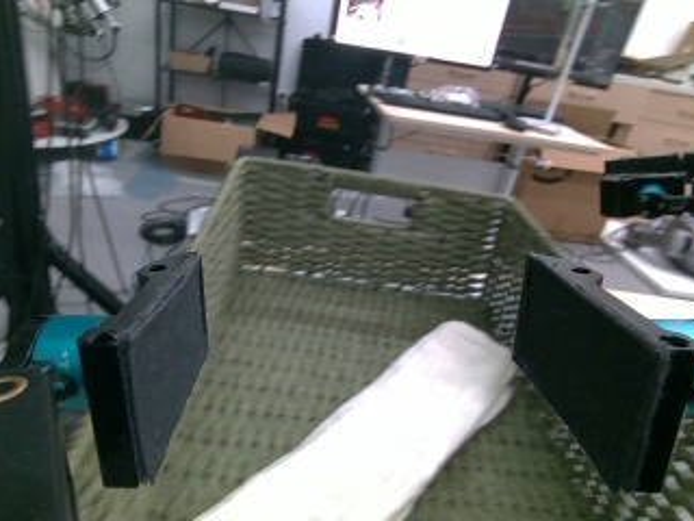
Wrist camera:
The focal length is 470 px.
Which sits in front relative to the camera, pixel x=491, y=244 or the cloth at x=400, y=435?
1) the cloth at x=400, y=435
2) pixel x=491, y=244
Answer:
1
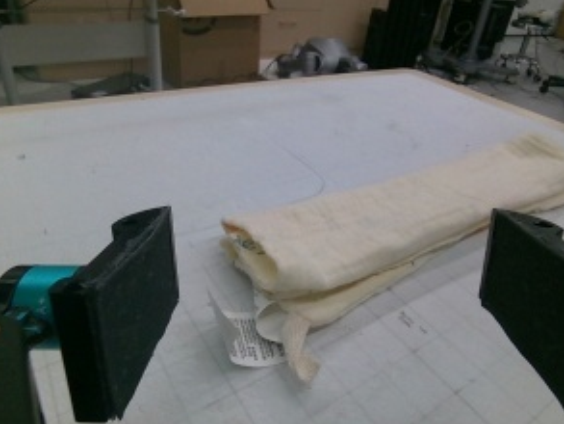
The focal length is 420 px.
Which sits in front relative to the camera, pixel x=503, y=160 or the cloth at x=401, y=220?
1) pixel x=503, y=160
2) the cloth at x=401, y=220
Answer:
2
